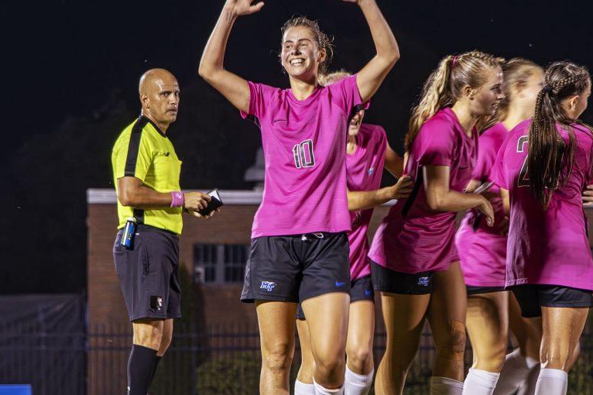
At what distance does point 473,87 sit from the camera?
13259mm

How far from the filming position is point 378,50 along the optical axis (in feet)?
39.3

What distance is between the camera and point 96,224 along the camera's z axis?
6147cm

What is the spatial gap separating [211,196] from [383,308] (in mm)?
2021

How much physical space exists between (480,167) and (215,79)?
9.01ft

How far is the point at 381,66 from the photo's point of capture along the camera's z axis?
469 inches

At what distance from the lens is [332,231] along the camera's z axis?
468 inches

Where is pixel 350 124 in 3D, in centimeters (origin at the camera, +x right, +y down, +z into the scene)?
(31, -43, 1387)

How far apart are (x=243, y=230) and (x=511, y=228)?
49.2 m

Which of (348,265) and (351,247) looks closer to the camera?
(348,265)

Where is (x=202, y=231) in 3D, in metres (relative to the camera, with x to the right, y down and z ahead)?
(-2.47, 0.88, 62.47)

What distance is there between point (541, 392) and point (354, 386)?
72.3 inches

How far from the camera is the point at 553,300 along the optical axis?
41.5 ft

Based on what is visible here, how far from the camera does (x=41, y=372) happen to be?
202 ft

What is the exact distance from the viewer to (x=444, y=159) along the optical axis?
41.5ft

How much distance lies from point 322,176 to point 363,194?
1388 millimetres

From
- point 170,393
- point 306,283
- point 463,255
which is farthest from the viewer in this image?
point 170,393

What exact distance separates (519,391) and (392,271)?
2292 millimetres

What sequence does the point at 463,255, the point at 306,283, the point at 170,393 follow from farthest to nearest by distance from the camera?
the point at 170,393, the point at 463,255, the point at 306,283

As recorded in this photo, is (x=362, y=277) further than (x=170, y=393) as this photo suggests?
No

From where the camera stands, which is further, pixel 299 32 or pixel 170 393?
pixel 170 393

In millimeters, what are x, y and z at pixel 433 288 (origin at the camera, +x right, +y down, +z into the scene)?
(754, 499, 13043)

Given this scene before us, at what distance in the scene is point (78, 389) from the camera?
200 ft
